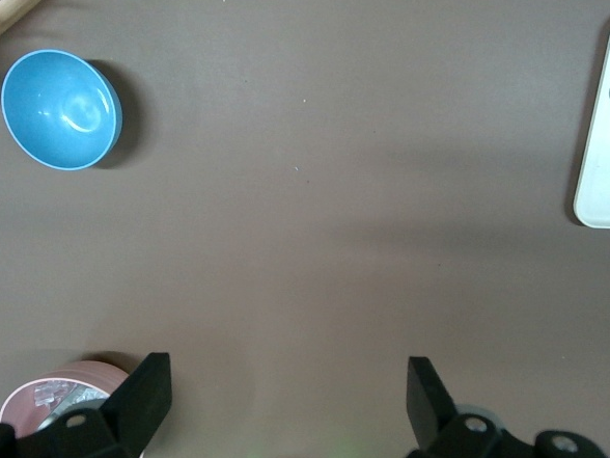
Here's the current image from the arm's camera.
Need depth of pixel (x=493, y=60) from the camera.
482 mm.
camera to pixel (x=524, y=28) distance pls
470 mm.
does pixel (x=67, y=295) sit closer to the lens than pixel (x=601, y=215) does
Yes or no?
No.
